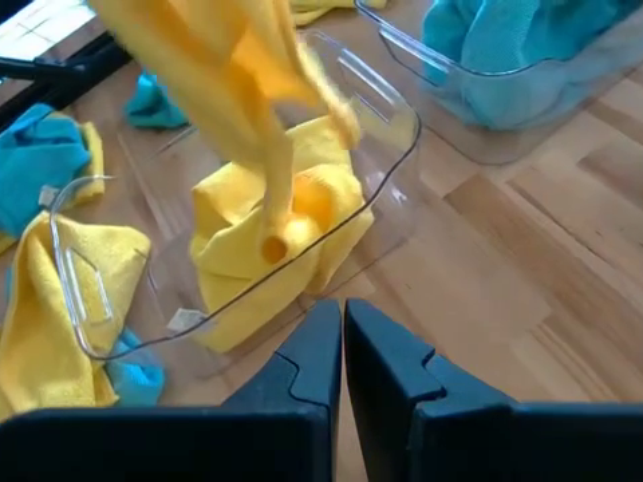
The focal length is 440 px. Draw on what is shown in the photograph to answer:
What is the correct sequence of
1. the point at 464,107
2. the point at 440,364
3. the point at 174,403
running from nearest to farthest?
the point at 440,364 → the point at 174,403 → the point at 464,107

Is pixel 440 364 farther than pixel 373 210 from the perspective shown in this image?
No

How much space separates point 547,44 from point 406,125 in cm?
15.9

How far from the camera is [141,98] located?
496mm

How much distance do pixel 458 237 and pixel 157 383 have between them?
10.28 inches

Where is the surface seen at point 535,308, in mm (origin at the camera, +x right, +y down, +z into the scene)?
(144, 46, 299)

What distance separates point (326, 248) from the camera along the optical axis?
0.296 meters

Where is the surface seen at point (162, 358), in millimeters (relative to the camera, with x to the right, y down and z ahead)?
(-134, 99, 361)

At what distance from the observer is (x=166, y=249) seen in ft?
1.372

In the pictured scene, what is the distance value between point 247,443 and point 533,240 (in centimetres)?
33.0

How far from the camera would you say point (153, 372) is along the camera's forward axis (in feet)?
1.126

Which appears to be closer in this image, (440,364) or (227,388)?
(440,364)

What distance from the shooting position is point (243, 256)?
323mm

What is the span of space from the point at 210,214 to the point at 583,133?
30.9cm

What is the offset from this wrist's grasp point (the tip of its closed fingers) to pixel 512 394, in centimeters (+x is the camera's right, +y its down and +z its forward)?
(11.4, 7.8, 16.9)

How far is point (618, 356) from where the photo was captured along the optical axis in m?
0.272

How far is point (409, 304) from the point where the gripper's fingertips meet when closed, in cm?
22.5

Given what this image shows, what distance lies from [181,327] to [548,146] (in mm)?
338

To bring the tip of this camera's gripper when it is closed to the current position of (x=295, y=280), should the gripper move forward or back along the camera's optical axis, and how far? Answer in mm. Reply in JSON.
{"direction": "forward", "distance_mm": 189}

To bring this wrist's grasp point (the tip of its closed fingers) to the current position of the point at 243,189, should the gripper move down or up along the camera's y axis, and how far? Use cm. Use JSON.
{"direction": "up", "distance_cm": 6.3}

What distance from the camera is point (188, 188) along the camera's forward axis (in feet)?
1.474

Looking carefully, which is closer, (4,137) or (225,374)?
(225,374)

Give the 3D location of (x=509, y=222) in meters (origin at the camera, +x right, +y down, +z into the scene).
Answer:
(0.141, -0.014, 0.333)

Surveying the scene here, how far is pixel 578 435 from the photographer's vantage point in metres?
0.035

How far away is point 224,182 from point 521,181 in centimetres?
24.2

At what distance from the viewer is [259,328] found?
0.324m

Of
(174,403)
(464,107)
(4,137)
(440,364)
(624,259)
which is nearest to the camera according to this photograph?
(440,364)
